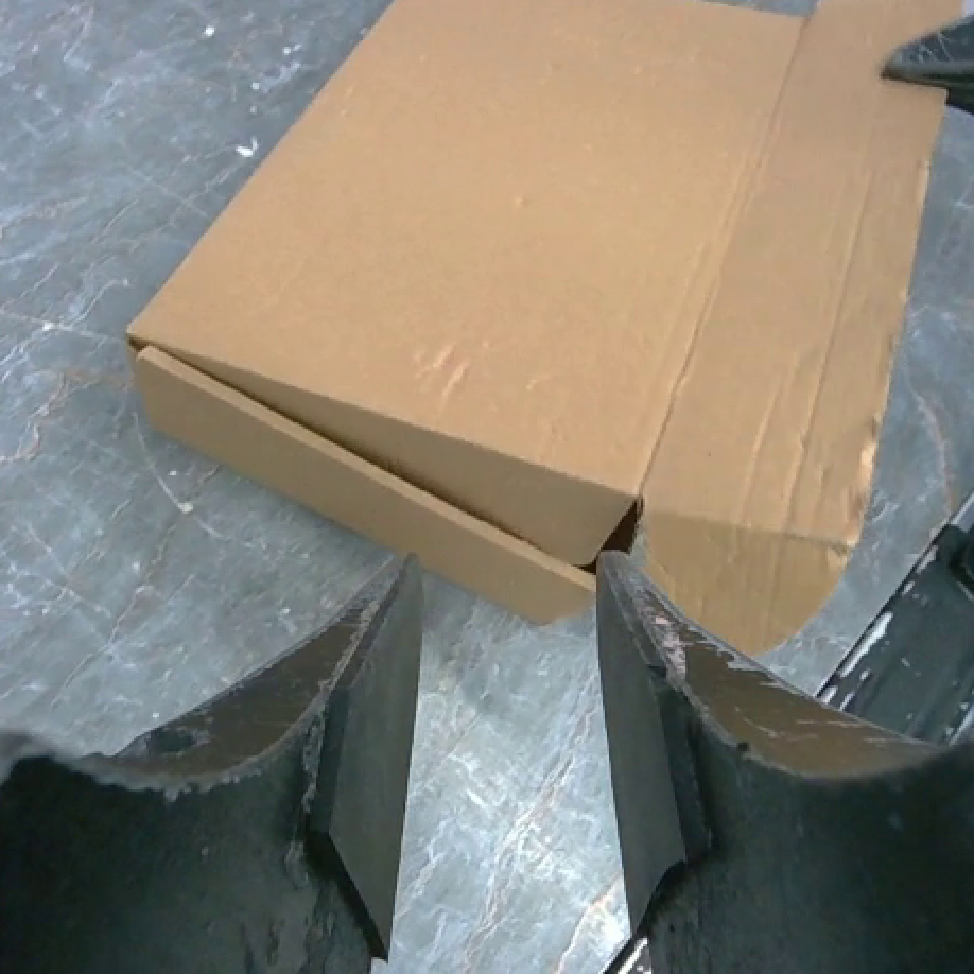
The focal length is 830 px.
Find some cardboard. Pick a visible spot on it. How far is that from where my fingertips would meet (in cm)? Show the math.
Where the fingertips would meet: pixel (498, 570), depth ≈ 14.9 cm
Cardboard: pixel (557, 283), depth ≈ 28.1 cm
Forward = object depth - fingertip depth = 28.1 - 14.9 = 13.2 cm
Right of the fingertips ≈ 1.8 cm
Down from the fingertips ≈ -8.0 cm
Distance = sqrt(forward^2 + right^2 + down^2) = sqrt(13.2^2 + 1.8^2 + (-8.0)^2) = 15.5 cm
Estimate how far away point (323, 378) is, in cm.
26.5
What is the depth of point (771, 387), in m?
0.25
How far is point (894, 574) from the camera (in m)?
0.43
